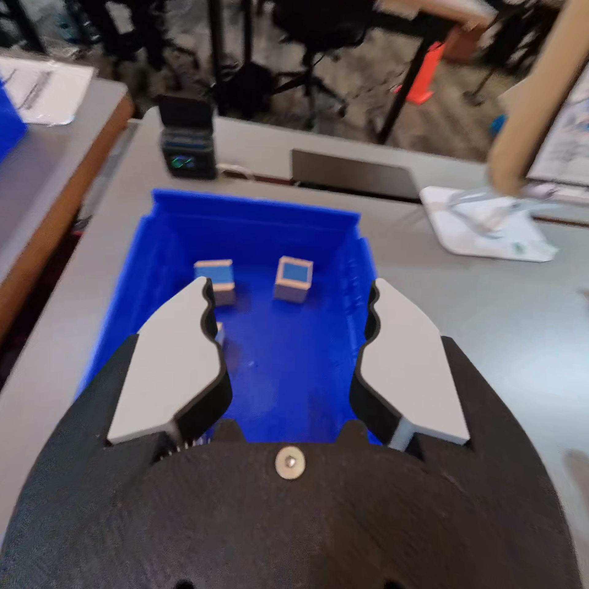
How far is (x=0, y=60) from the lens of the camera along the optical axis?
1.335 feet

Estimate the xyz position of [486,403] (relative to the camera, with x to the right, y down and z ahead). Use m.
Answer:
(0.051, 0.029, 0.066)

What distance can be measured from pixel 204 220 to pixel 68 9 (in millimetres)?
2201

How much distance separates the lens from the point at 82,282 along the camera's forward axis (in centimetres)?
28.2

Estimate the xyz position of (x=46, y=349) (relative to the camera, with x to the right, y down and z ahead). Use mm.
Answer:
(-244, 54, 244)

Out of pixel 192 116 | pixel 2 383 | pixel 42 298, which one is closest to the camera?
pixel 2 383

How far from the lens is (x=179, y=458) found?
1.98 inches

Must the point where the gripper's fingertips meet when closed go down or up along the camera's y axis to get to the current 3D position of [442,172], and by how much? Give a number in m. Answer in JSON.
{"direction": "up", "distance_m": 0.257}

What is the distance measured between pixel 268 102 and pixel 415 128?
1.290m

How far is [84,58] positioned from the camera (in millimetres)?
1692

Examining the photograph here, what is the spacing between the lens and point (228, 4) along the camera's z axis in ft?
9.176

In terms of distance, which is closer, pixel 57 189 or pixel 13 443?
pixel 13 443

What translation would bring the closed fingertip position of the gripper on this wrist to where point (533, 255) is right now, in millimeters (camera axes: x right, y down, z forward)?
(434, -62, 302)

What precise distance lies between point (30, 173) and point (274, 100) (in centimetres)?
211.8

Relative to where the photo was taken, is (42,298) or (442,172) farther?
(442,172)

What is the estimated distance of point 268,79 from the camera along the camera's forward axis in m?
1.688

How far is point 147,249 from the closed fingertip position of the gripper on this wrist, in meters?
0.153

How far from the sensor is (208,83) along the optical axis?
1877 millimetres

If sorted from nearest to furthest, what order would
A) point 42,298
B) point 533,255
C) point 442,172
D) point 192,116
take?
1. point 42,298
2. point 192,116
3. point 533,255
4. point 442,172

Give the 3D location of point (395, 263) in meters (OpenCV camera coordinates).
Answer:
(0.157, -0.049, 0.385)

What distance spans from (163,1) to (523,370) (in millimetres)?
1857

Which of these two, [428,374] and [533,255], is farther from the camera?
[533,255]

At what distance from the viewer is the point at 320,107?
201.8 centimetres

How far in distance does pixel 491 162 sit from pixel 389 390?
13.44 inches

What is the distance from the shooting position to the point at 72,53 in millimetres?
1655

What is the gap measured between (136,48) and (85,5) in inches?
14.97

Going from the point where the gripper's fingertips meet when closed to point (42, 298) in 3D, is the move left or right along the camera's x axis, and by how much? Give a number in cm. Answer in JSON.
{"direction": "left", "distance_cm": 28.0}
